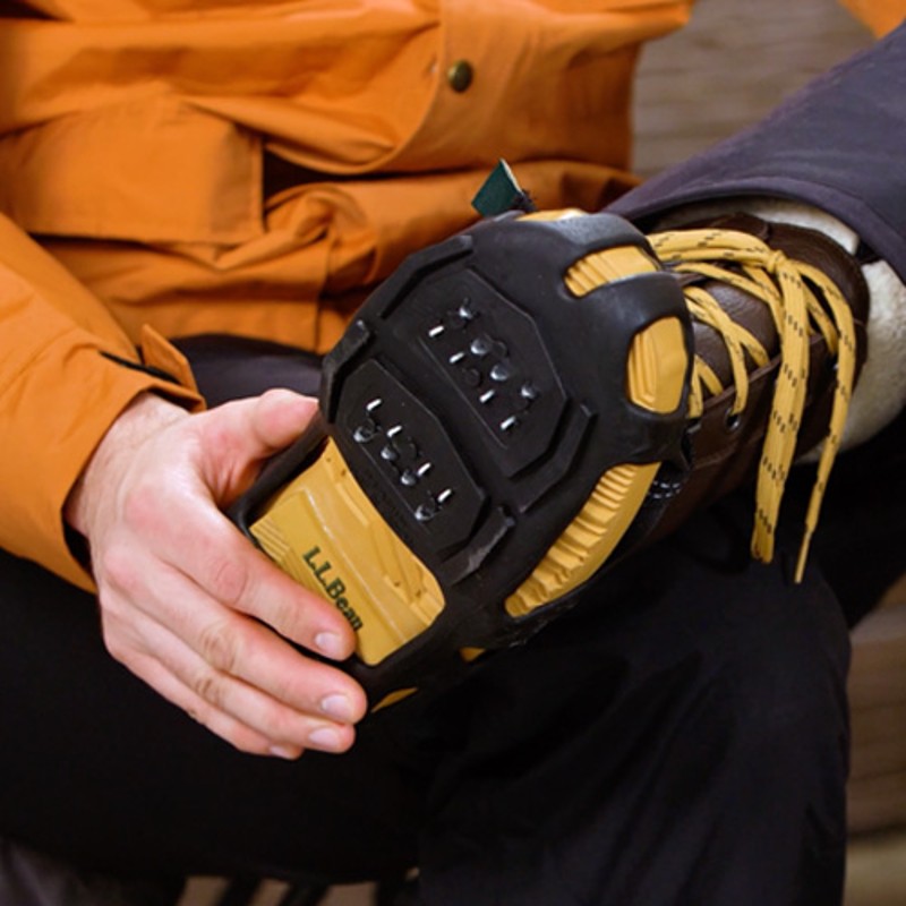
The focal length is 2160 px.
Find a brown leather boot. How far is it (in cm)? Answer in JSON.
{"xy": [552, 420], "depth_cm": 65.9}
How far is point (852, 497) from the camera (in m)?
0.885
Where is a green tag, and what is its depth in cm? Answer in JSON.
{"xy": [501, 194], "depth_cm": 74.3}
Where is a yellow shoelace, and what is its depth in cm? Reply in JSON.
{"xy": [794, 355], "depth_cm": 75.5}
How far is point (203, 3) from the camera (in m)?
0.939
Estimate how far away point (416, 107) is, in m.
0.943
